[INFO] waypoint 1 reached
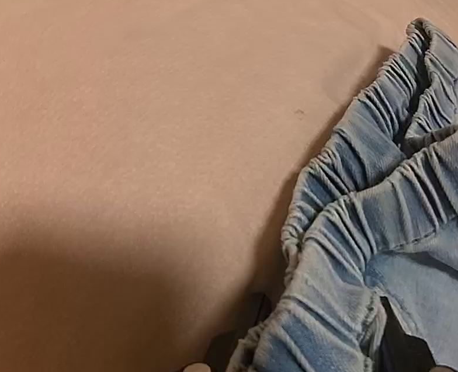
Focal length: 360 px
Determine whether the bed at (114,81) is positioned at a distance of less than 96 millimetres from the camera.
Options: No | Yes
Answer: No
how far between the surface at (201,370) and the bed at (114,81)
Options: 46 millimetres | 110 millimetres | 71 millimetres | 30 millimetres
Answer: 110 millimetres
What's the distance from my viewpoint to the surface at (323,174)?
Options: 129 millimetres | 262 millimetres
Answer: 129 millimetres
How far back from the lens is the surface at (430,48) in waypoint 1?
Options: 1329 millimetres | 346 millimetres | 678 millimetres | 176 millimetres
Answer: 176 millimetres
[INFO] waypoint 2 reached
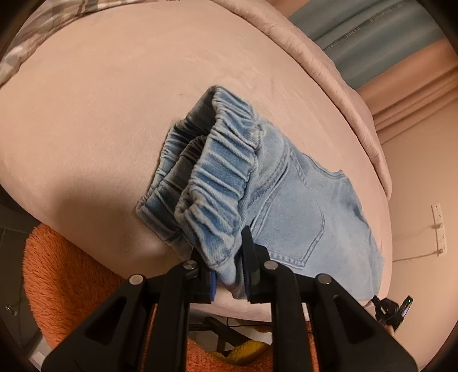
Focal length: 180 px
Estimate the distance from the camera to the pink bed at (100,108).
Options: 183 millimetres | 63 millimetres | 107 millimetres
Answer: 107 millimetres
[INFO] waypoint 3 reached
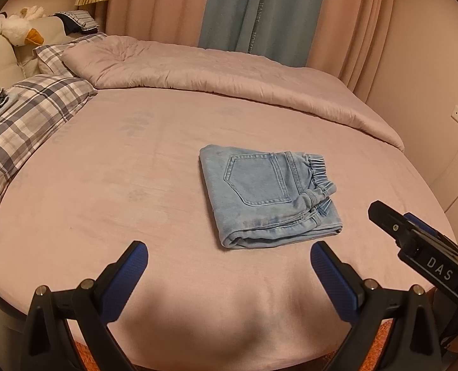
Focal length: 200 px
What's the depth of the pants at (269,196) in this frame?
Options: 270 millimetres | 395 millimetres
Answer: 270 millimetres
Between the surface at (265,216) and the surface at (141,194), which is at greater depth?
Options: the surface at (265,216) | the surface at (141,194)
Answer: the surface at (141,194)
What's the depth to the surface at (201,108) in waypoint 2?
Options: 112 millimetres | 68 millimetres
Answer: 112 millimetres
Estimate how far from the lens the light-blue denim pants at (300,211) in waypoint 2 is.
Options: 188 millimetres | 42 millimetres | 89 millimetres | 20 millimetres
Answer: 188 millimetres
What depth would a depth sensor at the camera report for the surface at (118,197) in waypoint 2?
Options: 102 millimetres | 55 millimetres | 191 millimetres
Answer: 102 millimetres
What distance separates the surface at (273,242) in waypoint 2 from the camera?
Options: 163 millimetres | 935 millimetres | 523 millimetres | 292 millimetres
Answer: 163 millimetres
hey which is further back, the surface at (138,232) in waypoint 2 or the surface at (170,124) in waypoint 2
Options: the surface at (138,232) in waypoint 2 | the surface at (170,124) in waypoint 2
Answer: the surface at (170,124) in waypoint 2
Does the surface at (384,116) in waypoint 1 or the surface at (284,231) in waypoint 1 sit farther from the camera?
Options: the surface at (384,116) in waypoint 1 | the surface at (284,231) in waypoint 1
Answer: the surface at (384,116) in waypoint 1
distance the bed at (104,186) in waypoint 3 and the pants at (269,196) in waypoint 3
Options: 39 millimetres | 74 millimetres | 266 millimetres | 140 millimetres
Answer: 266 millimetres
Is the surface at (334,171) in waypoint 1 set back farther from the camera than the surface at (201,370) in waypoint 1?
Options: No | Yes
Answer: Yes
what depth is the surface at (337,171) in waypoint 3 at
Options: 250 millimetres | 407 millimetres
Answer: 407 millimetres
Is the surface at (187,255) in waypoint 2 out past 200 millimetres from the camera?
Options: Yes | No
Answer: No
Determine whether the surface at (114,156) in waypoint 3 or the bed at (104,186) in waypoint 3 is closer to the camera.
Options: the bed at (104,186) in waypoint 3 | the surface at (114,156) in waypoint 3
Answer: the bed at (104,186) in waypoint 3
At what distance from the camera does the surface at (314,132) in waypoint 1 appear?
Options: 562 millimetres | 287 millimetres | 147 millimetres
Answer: 147 millimetres
